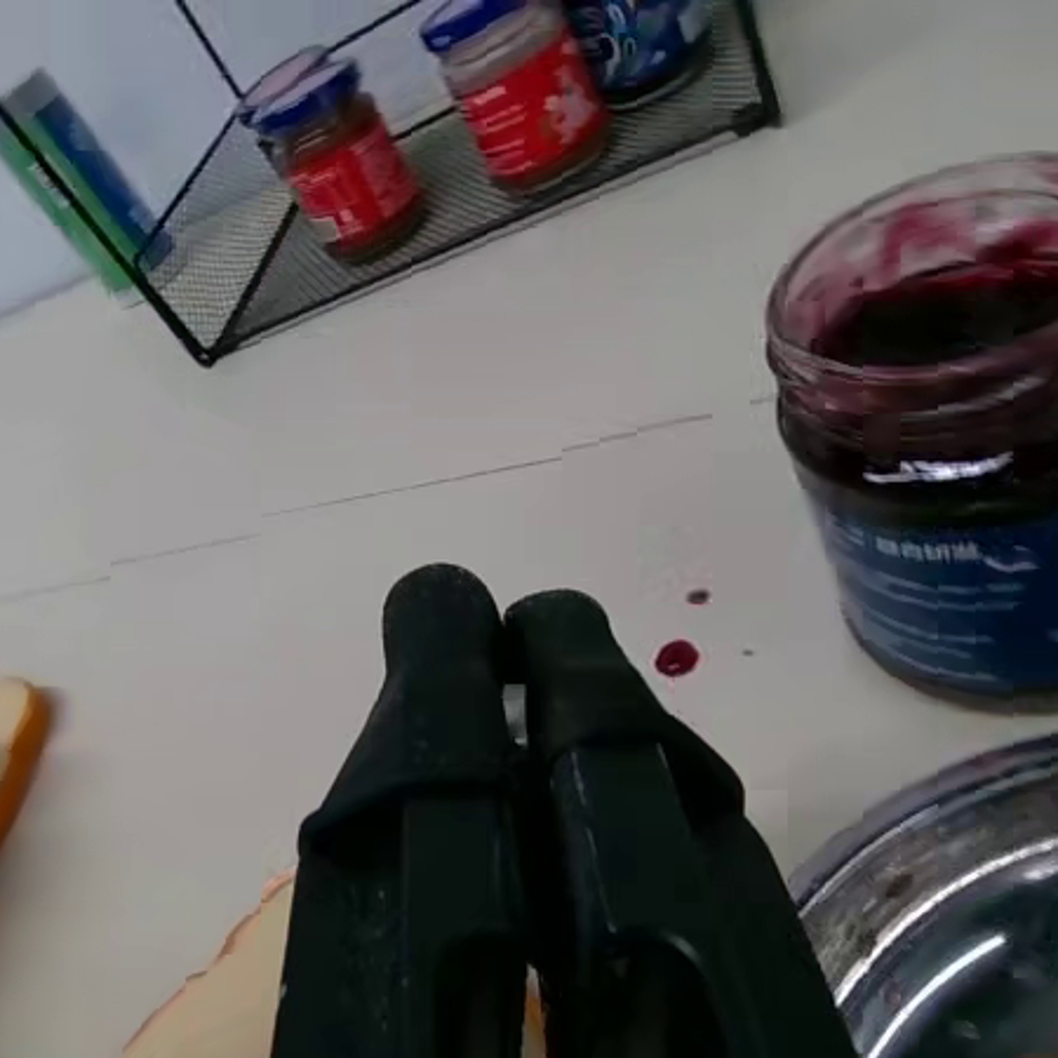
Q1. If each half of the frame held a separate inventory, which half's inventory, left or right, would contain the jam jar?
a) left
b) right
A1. a)

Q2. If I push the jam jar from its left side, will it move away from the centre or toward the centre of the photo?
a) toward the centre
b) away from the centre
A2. a)

